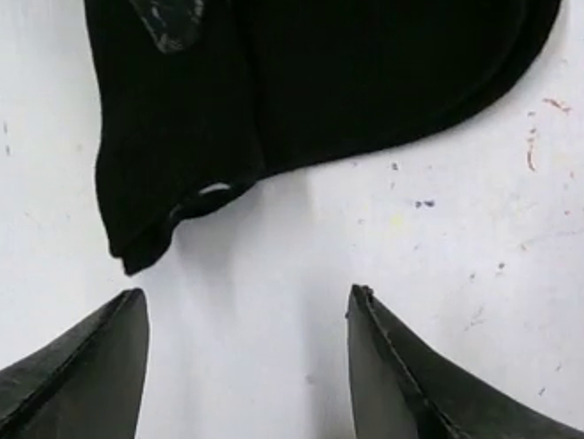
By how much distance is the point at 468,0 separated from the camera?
217 millimetres

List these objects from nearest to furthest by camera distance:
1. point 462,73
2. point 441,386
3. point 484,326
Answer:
point 441,386 → point 462,73 → point 484,326

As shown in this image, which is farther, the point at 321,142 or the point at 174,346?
the point at 174,346

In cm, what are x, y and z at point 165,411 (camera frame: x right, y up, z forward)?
(-4.8, -7.3, 26.1)

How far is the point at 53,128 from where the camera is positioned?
246 mm

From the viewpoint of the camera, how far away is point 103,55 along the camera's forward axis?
0.726ft

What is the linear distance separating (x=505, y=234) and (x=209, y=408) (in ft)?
0.405

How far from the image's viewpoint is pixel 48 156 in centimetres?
24.8

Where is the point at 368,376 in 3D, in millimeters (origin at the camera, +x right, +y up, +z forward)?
(13, -26, 114)

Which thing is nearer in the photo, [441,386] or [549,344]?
[441,386]

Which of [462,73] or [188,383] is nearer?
[462,73]

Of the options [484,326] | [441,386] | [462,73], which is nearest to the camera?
[441,386]

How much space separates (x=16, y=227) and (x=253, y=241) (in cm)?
8.9

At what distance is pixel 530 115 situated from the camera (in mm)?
227

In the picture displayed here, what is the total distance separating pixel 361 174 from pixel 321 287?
1.67 inches

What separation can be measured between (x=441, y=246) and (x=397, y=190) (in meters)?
0.025

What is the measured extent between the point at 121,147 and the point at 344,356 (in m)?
0.107

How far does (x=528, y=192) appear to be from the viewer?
0.232m

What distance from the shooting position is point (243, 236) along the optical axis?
24.5 centimetres

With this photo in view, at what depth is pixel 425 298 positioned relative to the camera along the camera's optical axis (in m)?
0.242

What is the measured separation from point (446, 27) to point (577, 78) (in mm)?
45

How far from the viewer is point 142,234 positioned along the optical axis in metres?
0.203

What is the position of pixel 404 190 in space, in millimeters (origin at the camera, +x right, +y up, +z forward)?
(38, 10, 236)
